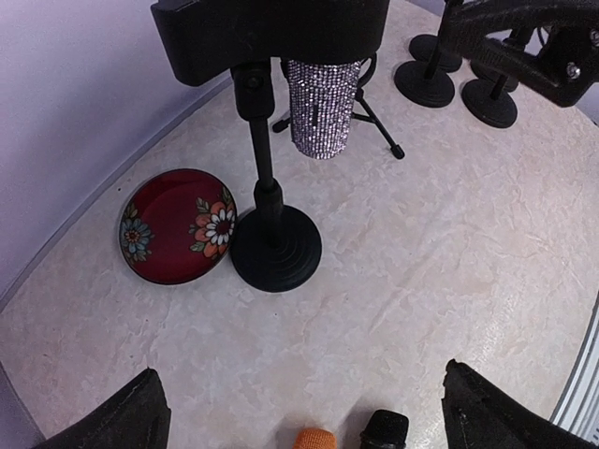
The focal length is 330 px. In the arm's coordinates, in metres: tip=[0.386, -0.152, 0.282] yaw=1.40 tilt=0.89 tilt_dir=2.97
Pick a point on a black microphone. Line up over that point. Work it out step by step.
Black microphone: pixel (386, 432)
Where the gripper would land: (304, 376)
Error right in the image ≈ 0.081 m
Error up in the image ≈ -0.065 m
Image right, in the arm's axes = (cos(yaw), sin(yaw)) = (cos(1.40), sin(1.40)) = (0.170, 0.985)
Image up, in the arm's axes = (-sin(yaw), cos(yaw)) = (-0.985, 0.170)
Move = error right × image right + error up × image up = 0.081 × (0.170, 0.985) + (-0.065) × (-0.985, 0.170) = (0.078, 0.069) m
Target = tip + move = (0.386, -0.152) + (0.078, 0.069) = (0.464, -0.083) m
Length of the move = √(0.078² + 0.069²) = 0.104 m
Already lined up (within 0.02 m)? 0.104 ≥ 0.02, so no
